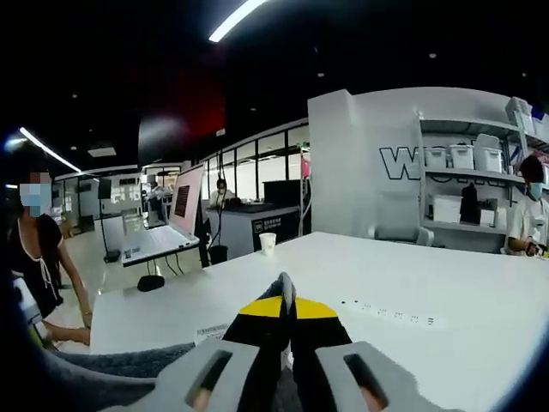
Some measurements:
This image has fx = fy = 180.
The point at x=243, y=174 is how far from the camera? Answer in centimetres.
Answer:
484.7 centimetres.
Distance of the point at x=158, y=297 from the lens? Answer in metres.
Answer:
0.382 metres.
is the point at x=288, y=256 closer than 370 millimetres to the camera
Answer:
No.
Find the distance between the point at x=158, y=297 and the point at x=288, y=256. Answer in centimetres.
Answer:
52.2 centimetres.
